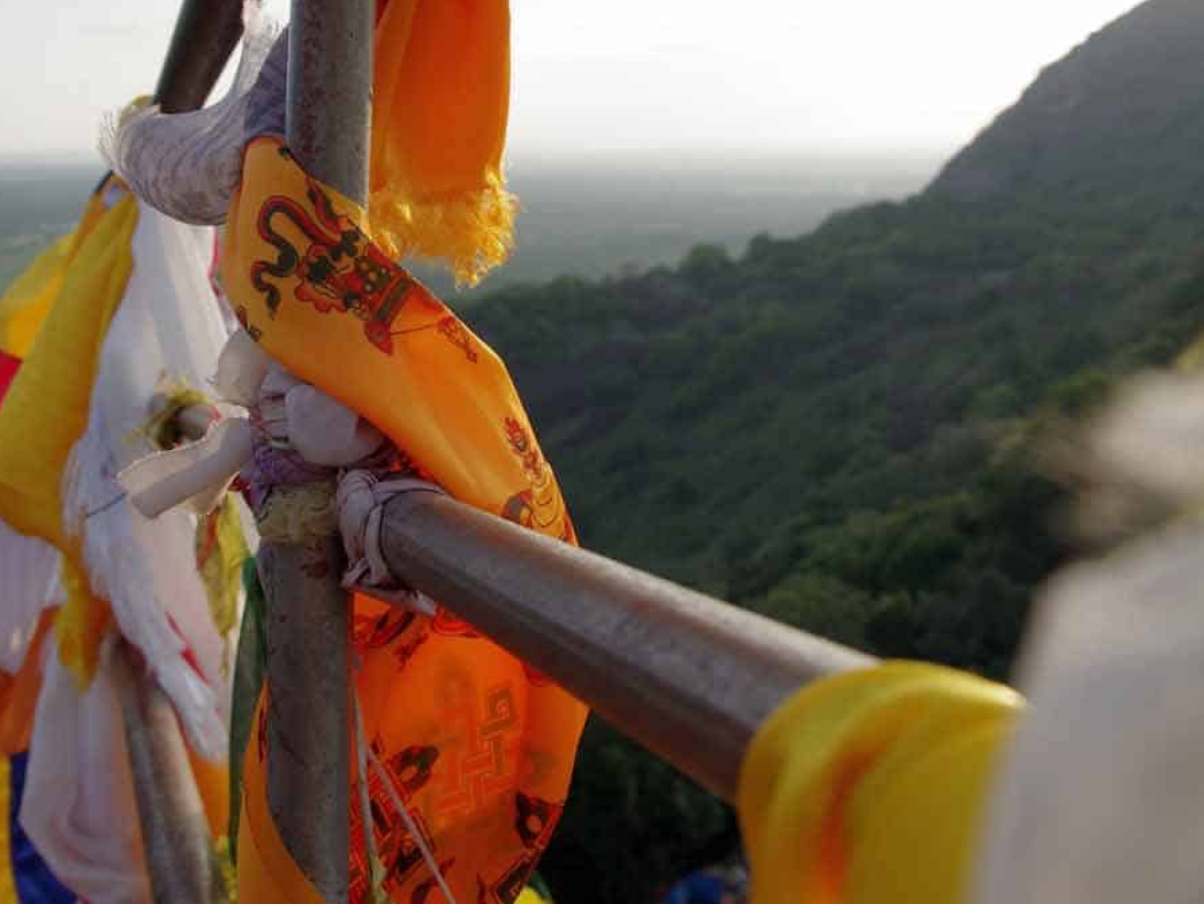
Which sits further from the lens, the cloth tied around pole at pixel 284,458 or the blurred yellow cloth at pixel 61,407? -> The blurred yellow cloth.
